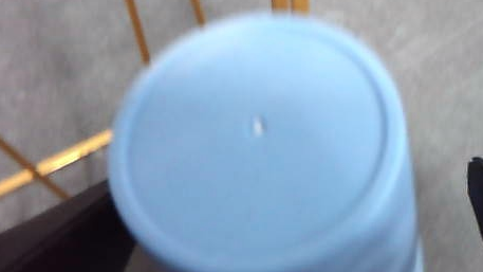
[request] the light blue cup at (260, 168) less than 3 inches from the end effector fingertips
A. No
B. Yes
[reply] B. Yes
